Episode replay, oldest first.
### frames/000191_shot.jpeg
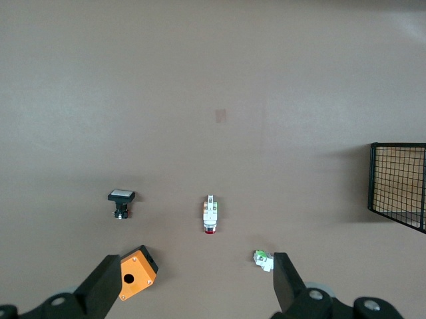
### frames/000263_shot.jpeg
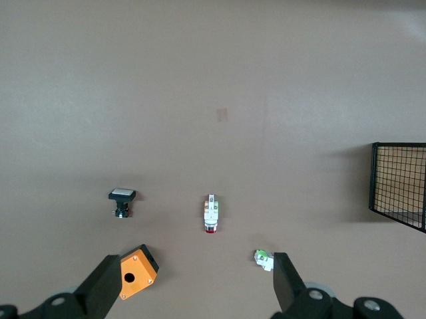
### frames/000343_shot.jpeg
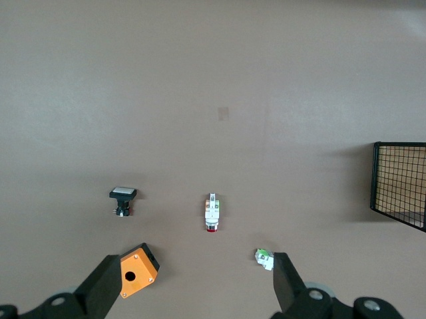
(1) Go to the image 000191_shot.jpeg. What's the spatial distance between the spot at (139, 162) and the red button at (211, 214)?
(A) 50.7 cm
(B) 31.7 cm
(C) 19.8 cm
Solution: C
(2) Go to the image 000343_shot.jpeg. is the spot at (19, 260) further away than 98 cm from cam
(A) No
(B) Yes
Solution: A
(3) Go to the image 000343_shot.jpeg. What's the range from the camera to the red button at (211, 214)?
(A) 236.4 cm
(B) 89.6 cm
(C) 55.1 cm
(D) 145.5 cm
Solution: C
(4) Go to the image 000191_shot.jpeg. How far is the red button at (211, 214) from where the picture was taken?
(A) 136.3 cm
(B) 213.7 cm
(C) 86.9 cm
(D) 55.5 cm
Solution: D
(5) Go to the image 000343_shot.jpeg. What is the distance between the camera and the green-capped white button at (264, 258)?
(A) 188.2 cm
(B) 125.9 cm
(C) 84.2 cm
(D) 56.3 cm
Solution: D
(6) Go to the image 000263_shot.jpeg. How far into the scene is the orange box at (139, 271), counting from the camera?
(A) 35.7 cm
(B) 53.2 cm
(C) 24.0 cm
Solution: B
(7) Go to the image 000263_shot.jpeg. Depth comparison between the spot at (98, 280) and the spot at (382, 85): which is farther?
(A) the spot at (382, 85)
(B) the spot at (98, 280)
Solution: A
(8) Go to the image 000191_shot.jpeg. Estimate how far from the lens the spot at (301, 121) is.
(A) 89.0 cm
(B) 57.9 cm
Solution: B
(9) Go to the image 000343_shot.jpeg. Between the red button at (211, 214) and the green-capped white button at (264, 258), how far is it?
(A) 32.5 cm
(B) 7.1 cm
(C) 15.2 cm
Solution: C
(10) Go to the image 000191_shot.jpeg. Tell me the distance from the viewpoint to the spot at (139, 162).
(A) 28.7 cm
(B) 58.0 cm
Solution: B
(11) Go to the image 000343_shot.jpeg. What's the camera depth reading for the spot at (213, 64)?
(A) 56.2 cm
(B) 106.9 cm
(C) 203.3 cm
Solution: A
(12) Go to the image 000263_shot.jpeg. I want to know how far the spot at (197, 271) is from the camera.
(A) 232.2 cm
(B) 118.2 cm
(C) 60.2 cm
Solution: C
